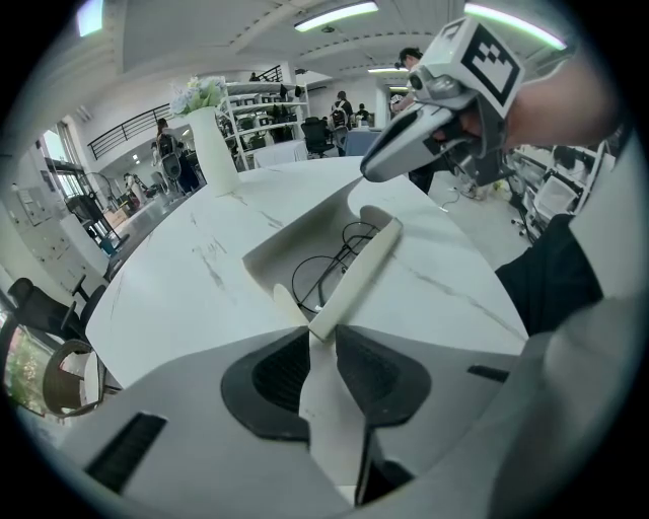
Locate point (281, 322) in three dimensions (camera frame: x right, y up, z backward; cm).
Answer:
(-3.6, -6.0, -12.5)

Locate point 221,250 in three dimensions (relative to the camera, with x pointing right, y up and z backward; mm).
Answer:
(-149, 6, -201)

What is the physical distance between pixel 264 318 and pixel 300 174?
400mm

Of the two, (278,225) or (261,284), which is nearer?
(261,284)

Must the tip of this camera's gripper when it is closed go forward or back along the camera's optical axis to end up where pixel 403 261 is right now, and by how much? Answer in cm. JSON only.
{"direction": "forward", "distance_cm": 4.7}

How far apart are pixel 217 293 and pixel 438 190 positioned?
9.819ft

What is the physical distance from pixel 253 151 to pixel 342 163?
2.701 meters

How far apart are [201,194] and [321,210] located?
1.717 ft

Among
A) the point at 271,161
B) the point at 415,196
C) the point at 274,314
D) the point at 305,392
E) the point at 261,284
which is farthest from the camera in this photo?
the point at 271,161

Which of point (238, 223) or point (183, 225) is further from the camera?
point (183, 225)

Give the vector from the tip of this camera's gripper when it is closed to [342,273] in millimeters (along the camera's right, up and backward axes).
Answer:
(12, 35, -40)

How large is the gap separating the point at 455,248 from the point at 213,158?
1.774 feet

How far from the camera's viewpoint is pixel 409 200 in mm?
251

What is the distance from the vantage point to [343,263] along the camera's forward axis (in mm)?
159

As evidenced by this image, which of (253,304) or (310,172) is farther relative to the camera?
(310,172)

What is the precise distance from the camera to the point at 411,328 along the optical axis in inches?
4.25

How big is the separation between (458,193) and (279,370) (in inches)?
127.43

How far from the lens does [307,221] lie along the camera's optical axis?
18.1 centimetres

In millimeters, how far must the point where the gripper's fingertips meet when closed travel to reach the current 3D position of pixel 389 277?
76

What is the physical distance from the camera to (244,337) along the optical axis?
11.7cm

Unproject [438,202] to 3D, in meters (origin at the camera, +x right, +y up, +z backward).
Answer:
(1.615, 0.735, -1.761)

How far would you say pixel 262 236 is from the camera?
0.214 metres

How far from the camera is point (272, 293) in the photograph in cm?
14.3

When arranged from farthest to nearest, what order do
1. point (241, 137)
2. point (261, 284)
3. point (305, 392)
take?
point (241, 137)
point (261, 284)
point (305, 392)

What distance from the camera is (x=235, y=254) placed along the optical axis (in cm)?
19.2

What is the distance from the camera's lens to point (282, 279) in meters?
0.153

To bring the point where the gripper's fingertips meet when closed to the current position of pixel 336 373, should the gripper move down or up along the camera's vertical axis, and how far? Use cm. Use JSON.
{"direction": "down", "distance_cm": 3.2}
